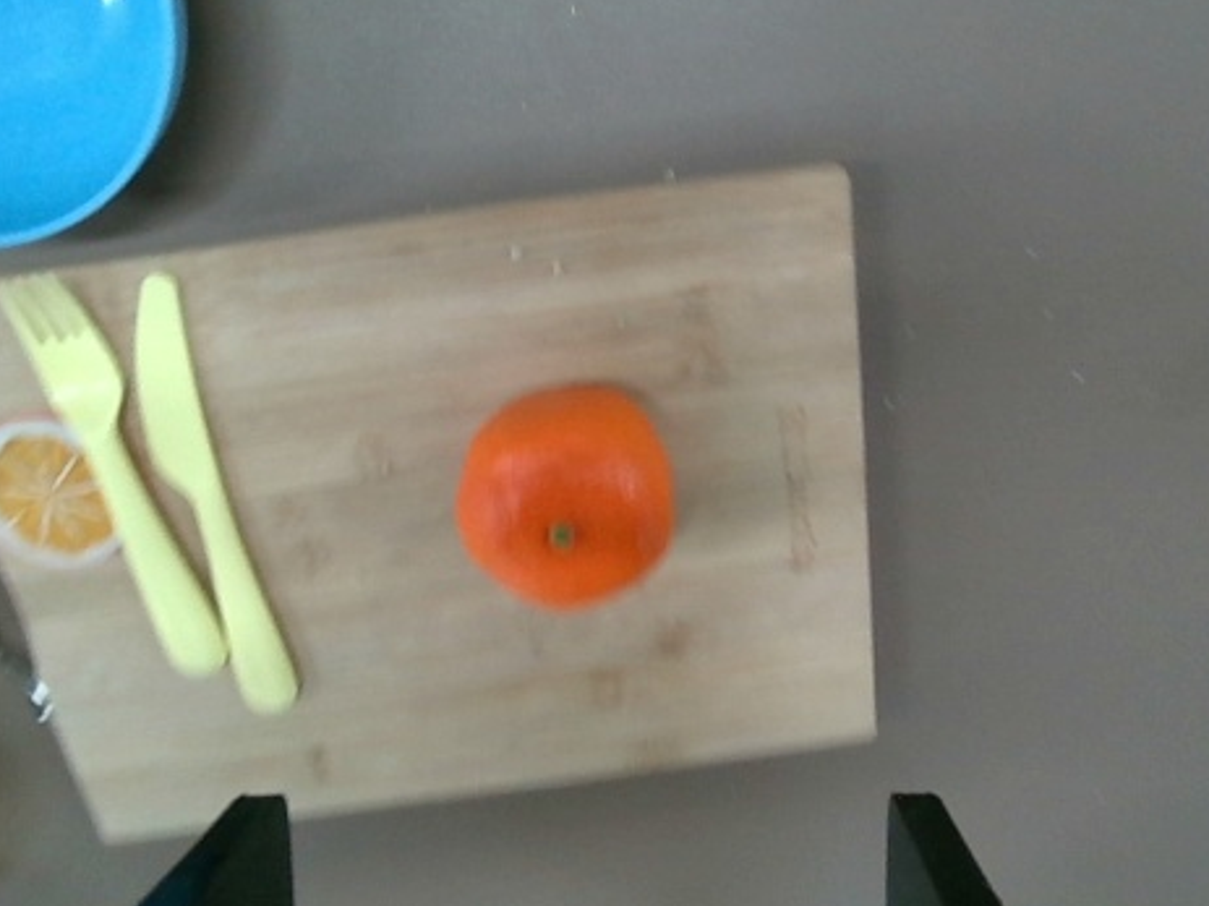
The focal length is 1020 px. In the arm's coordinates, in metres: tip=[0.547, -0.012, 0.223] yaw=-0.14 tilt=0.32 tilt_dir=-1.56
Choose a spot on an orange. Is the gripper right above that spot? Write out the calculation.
Orange: pixel (570, 494)
Going straight down, the gripper lands at: (593, 397)
Offset right in the picture ~ -0.008 m
Offset up in the picture ~ -0.020 m
Picture right, in the arm's axes = (cos(yaw), sin(yaw)) = (cos(-0.14), sin(-0.14)) = (0.990, -0.140)
Picture up, in the arm's axes = (-sin(yaw), cos(yaw)) = (0.140, 0.990)
Move = offset right * picture right + offset up * picture up = -0.008 * (0.990, -0.140) + (-0.020) * (0.140, 0.990) = (-0.011, -0.019) m
New position = tip + move = (0.547, -0.012) + (-0.011, -0.019) = (0.536, -0.031) m
Length of the move = sqrt((-0.011)**2 + (-0.019)**2) = 0.022 m
Lined up (within 0.02 m)? 0.022 >= 0.02, so no
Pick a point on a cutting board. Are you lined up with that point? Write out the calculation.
Cutting board: pixel (353, 345)
Going straight down, the gripper lands at: (593, 397)
Offset right in the picture ~ -0.082 m
Offset up in the picture ~ 0.014 m
Picture right, in the arm's axes = (cos(yaw), sin(yaw)) = (cos(-0.14), sin(-0.14)) = (0.990, -0.140)
Picture up, in the arm's axes = (-sin(yaw), cos(yaw)) = (0.140, 0.990)
Move = offset right * picture right + offset up * picture up = -0.082 * (0.990, -0.140) + 0.014 * (0.140, 0.990) = (-0.079, 0.025) m
New position = tip + move = (0.547, -0.012) + (-0.079, 0.025) = (0.468, 0.013) m
Length of the move = sqrt((-0.079)**2 + 0.025**2) = 0.083 m
Lined up (within 0.02 m)? 0.083 >= 0.02, so no
